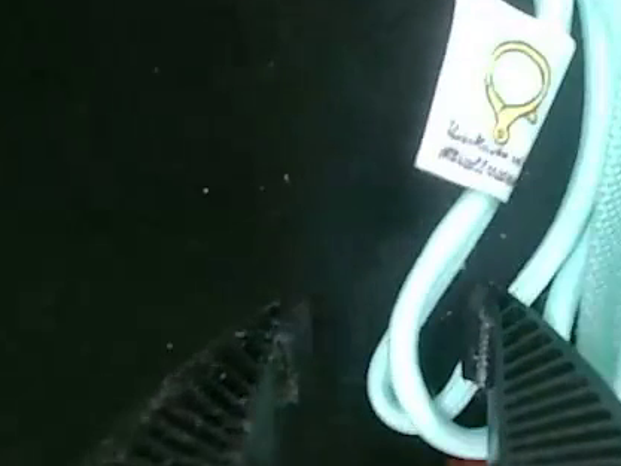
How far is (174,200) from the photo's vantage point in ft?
0.404

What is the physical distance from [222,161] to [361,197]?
0.025 metres

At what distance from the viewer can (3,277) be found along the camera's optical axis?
0.127 m

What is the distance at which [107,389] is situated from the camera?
0.429 feet

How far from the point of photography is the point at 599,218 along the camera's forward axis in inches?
4.23

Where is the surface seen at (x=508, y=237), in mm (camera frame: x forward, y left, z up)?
(123, -37, -1)

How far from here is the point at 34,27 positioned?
0.118 m

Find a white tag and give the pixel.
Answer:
(495,94)

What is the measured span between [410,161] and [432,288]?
24 mm

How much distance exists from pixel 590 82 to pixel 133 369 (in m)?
0.095

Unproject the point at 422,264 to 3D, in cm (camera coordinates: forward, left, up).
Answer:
(11.1, -1.8, -0.5)

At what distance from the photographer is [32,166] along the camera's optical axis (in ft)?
0.402

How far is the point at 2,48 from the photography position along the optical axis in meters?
0.119

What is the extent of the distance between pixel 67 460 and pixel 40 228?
0.045m

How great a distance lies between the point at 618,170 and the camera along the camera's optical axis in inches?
3.97
